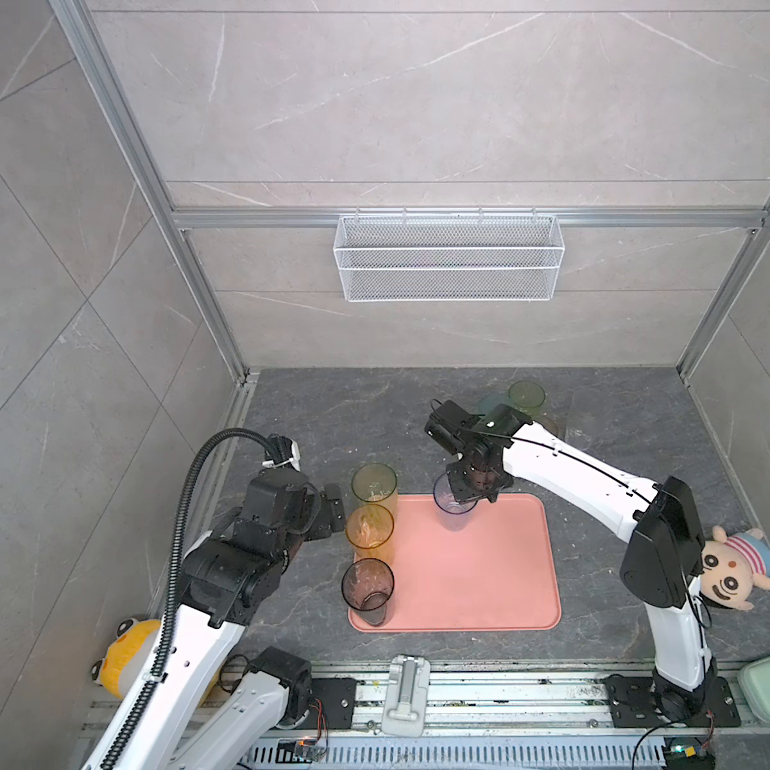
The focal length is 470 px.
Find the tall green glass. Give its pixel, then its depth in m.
(369, 479), 0.863 m
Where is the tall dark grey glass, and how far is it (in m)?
(366, 591), 0.837 m
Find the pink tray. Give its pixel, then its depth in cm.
(414, 575), 93.9 cm
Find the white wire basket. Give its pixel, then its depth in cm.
(391, 267), 95.7 cm
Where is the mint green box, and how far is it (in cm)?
(764, 692), 72.4 cm
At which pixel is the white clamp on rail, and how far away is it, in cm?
(403, 713), 71.8 cm
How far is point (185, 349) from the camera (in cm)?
103.5
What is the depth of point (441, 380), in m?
1.22
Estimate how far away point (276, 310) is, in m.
1.13
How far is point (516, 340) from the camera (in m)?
1.19
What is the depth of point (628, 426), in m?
1.13
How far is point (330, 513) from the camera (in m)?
0.66
